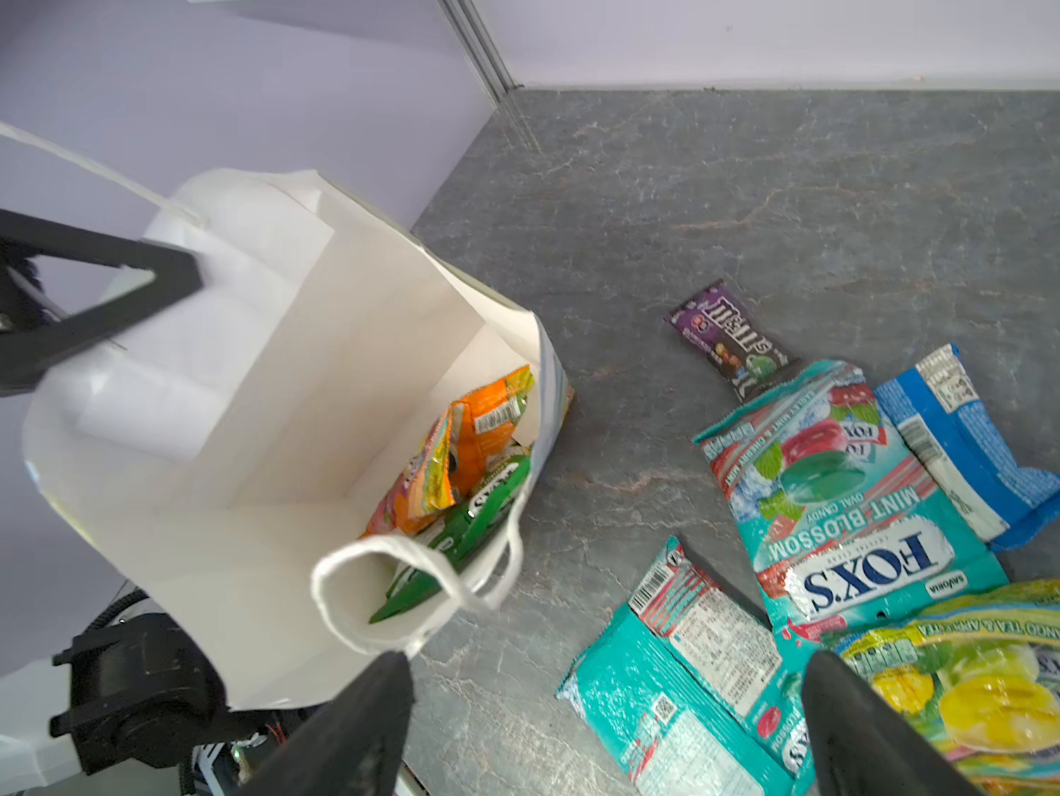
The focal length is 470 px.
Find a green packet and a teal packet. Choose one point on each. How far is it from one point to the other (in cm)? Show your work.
Green packet: at (459, 530), depth: about 31.9 cm
Teal packet: at (680, 685), depth: about 29.3 cm
Offset across the image: about 16.6 cm
Depth offset = 31.9 - 29.3 = 2.6 cm
Straight-line distance = sqrt(offset across the image^2 + depth offset^2) = sqrt(16.6^2 + 2.6^2) = 16.8 cm
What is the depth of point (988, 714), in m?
0.237
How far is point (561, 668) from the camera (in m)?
0.354
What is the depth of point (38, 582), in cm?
52.4
